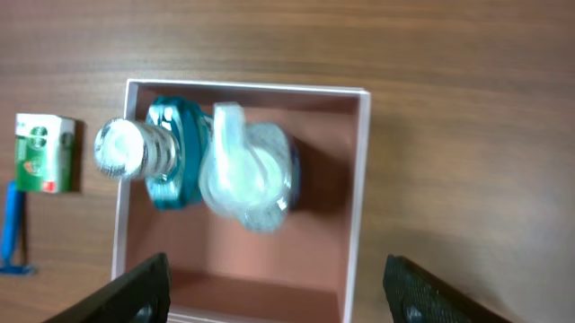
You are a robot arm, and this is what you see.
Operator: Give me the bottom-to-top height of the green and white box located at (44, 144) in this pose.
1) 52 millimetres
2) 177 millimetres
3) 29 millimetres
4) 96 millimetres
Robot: 3
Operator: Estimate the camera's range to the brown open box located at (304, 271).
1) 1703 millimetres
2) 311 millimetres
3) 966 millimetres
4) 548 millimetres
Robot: 2
